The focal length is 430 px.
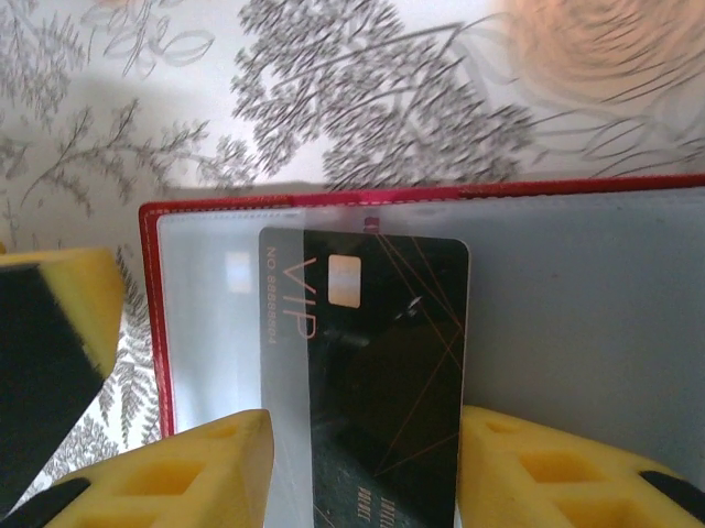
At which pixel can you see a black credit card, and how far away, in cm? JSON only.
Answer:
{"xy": [375, 363], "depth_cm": 9.4}

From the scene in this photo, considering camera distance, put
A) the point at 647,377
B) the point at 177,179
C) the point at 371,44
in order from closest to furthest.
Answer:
1. the point at 647,377
2. the point at 371,44
3. the point at 177,179

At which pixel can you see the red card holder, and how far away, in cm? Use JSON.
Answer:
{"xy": [584, 308], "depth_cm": 8.1}

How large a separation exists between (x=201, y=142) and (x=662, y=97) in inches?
4.47

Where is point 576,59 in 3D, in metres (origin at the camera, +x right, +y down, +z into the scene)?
(0.042, -0.039, 0.080)

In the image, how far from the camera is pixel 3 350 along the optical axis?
93 millimetres

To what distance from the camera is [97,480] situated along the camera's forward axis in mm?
63

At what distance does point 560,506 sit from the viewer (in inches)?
2.24

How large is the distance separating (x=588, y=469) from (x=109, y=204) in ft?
0.526

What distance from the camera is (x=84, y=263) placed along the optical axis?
0.375 ft

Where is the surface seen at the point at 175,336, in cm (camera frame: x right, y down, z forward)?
(-5.9, 2.4, 14.0)

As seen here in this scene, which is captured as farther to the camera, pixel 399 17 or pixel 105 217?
pixel 105 217

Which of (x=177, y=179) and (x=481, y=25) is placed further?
(x=177, y=179)

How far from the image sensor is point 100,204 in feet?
0.508

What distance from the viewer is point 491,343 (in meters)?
0.089

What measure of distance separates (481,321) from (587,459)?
0.031 meters

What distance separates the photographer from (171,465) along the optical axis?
0.070m

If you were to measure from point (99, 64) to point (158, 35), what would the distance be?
31mm

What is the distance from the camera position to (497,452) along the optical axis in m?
0.069
